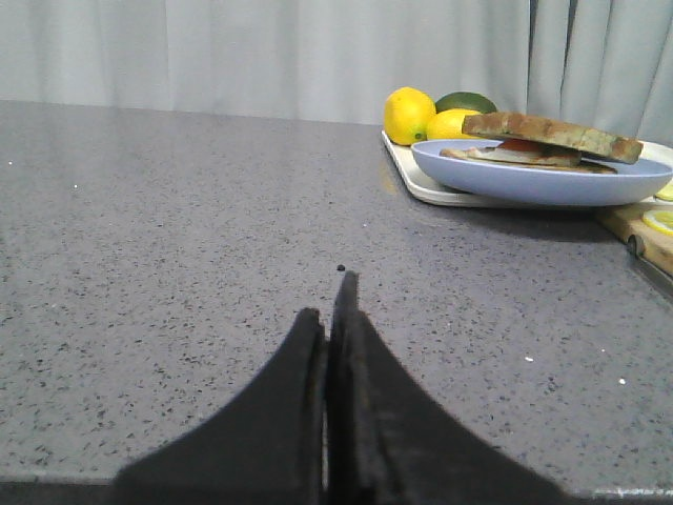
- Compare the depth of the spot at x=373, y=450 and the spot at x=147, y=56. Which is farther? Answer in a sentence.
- Comparing how far the spot at x=373, y=450 and the spot at x=147, y=56 are from the camera, the farther is the spot at x=147, y=56.
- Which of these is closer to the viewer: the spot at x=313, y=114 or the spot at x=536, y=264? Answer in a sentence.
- In the comparison between the spot at x=313, y=114 and the spot at x=536, y=264, the closer to the camera is the spot at x=536, y=264.
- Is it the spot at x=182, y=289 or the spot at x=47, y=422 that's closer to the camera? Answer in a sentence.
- Comparing the spot at x=182, y=289 with the spot at x=47, y=422, the nearer to the camera is the spot at x=47, y=422.
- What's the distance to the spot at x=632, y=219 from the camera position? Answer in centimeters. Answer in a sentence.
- Measured from the camera, the spot at x=632, y=219 is 41.5 centimeters away.
